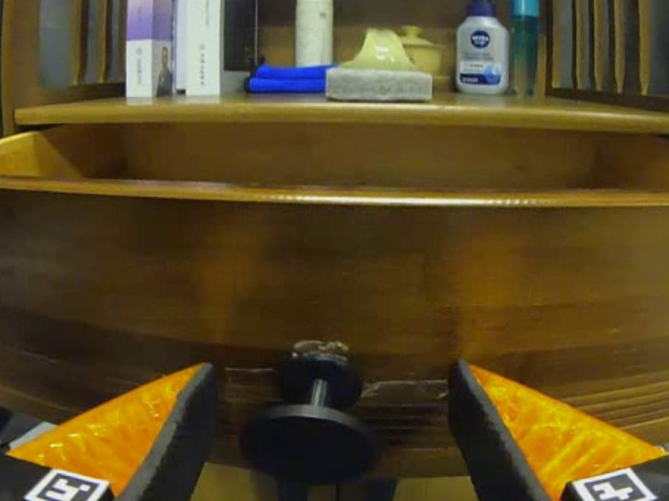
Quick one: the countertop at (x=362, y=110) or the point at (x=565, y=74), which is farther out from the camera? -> the point at (x=565, y=74)
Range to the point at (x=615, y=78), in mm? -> about 395 mm
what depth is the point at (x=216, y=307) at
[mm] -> about 153 mm
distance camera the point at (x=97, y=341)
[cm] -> about 16.6 cm
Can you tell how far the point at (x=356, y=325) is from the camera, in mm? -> about 152 mm
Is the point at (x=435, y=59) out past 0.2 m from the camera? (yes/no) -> yes
